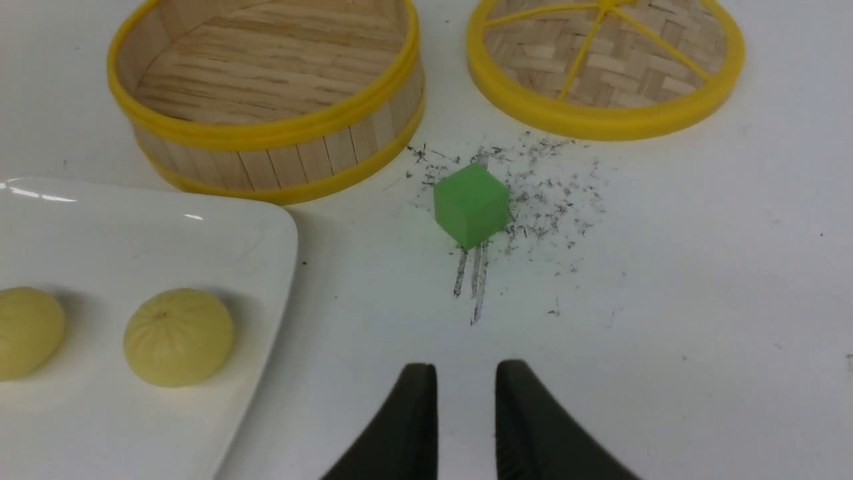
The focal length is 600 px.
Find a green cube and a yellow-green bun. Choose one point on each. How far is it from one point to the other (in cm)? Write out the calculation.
Green cube: at (469, 195), depth: about 36.6 cm
Yellow-green bun: at (178, 334), depth: about 30.0 cm
Offset across the image: about 16.5 cm
Depth offset = 36.6 - 30.0 = 6.6 cm
Straight-line distance = sqrt(offset across the image^2 + depth offset^2) = sqrt(16.5^2 + 6.6^2) = 17.8 cm
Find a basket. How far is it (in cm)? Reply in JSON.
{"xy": [268, 87], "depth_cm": 45.3}
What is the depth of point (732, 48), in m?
0.47
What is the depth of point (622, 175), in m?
0.42
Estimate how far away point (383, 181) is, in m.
0.43
